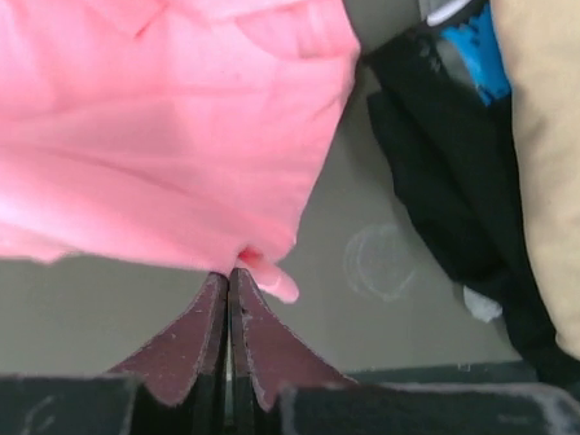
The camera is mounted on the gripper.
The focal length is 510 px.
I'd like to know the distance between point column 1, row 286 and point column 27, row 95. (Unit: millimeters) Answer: 125
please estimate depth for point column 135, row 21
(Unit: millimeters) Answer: 288
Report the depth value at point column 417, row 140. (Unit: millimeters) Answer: 261
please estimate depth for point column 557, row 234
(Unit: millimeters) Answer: 247
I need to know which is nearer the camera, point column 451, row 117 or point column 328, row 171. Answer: point column 451, row 117
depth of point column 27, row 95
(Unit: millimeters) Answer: 292
